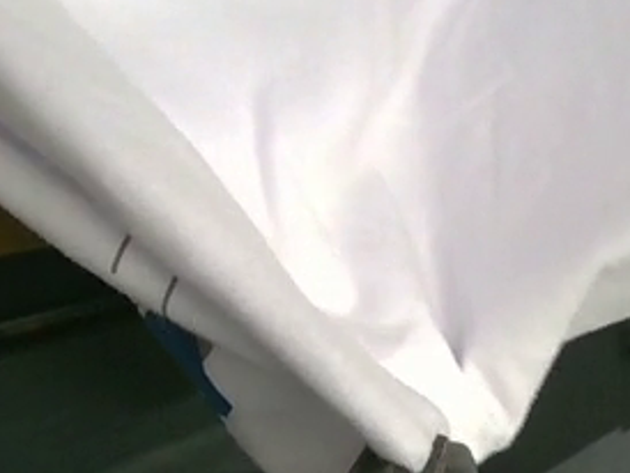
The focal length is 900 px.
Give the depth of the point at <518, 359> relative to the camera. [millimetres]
~187 millimetres
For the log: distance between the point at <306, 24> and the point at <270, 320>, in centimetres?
~11 centimetres
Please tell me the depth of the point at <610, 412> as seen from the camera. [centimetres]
~39 centimetres
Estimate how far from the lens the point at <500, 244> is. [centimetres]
~22 centimetres
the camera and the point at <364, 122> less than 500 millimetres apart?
Yep
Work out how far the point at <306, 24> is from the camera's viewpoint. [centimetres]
~23 centimetres
